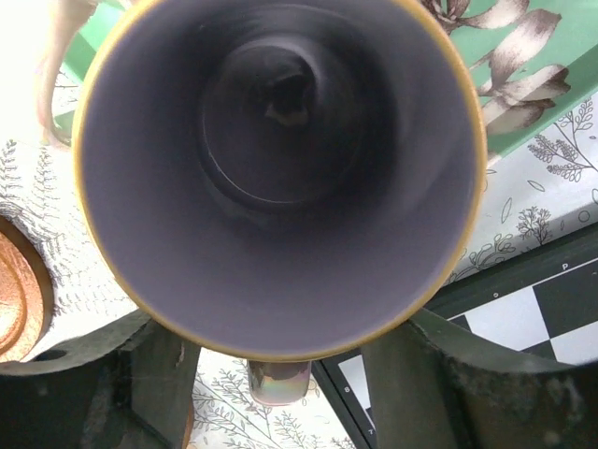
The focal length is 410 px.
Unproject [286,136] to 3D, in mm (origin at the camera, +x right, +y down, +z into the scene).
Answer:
(-6, -37, 171)

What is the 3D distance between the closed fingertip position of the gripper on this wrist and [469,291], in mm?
114

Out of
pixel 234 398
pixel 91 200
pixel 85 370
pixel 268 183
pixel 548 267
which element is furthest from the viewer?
pixel 234 398

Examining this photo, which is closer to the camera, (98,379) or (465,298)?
(98,379)

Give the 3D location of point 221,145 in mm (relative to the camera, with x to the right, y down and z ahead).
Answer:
(-33, -34, 171)

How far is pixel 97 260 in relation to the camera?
21.9 centimetres

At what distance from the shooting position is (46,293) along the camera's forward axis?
0.218 m

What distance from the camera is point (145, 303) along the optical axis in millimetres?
85

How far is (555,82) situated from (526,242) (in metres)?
0.082

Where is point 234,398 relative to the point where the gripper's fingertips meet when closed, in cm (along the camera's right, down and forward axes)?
(-3.4, 9.1, 10.5)

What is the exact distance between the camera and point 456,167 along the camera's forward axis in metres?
0.084

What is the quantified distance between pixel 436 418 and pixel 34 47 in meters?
0.218

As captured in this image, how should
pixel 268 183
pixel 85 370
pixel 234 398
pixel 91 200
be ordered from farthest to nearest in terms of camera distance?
pixel 234 398 → pixel 268 183 → pixel 91 200 → pixel 85 370

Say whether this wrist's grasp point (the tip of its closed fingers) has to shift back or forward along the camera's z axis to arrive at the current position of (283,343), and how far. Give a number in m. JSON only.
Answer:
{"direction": "back", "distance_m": 0.062}

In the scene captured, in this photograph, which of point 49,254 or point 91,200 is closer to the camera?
point 91,200

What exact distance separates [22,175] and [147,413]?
17.6 cm

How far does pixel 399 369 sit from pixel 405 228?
0.108 feet

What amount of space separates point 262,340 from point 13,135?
0.608 feet

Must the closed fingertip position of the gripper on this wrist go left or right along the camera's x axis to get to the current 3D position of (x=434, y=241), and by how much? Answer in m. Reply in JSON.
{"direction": "right", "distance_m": 0.036}

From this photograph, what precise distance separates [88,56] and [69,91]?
22 mm

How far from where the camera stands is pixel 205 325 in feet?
0.290

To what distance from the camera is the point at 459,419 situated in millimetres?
61

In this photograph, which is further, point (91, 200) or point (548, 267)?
point (548, 267)

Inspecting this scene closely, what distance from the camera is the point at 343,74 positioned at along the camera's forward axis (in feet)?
0.490

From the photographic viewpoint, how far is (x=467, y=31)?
0.182 metres

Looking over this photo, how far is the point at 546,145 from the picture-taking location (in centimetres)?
20.5

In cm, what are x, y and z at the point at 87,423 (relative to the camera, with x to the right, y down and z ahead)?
(-3.1, 2.9, 5.7)
